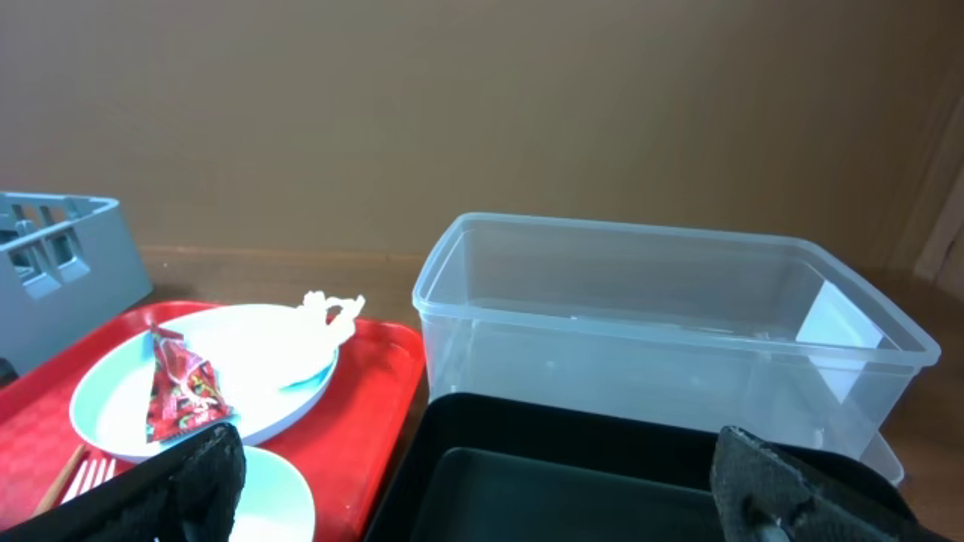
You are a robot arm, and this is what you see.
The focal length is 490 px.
| fingertip centering move for the wooden chopstick | Left by 25.6 cm; down by 17.2 cm |
| fingertip centering move for the black tray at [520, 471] | Right by 2.7 cm; down by 18.0 cm |
| the red wrapper fingertip range | 33.4 cm |
| distance camera to the wooden chopstick | 29.3 cm |
